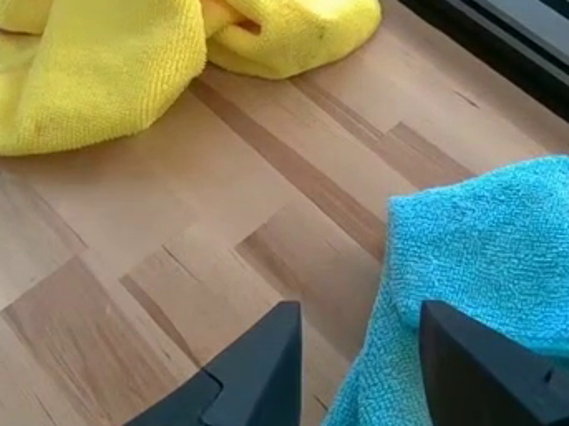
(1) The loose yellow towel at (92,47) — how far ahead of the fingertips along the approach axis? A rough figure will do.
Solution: Roughly 17 centimeters ahead of the tips.
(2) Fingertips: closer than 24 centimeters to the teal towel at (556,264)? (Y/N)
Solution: Y
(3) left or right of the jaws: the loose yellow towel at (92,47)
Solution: The answer is left.
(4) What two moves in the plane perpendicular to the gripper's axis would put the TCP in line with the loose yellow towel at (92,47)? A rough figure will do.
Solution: Go 11 centimeters left and 5 centimeters up.
